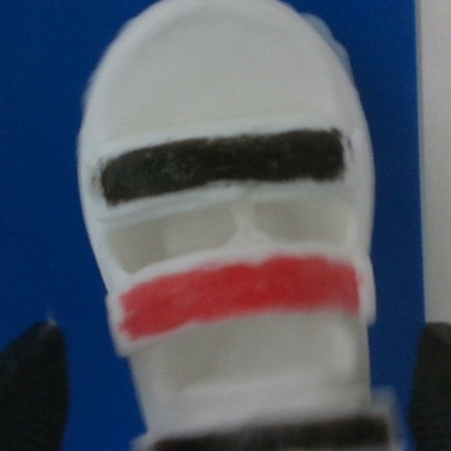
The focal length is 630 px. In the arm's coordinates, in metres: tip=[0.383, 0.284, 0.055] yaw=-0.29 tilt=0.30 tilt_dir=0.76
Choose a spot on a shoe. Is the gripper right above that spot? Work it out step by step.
Shoe: at (231, 250)
Spot straight below the gripper: (239, 373)
Error right in the picture ≈ -0.006 m
Error up in the picture ≈ 0.027 m
Picture right, in the arm's axes = (cos(yaw), sin(yaw)) = (cos(-0.29), sin(-0.29)) = (0.958, -0.286)
Picture up, in the arm's axes = (-sin(yaw), cos(yaw)) = (0.286, 0.958)
Move = error right · picture right + error up · picture up = -0.006 · (0.958, -0.286) + 0.027 · (0.286, 0.958) = (0.002, 0.028) m
Target = tip + move = (0.383, 0.284) + (0.002, 0.028) = (0.385, 0.312) m
Distance to move = √(0.002² + 0.028²) = 0.028 m
Lined up (within 0.02 m)? 0.028 ≥ 0.02, so no
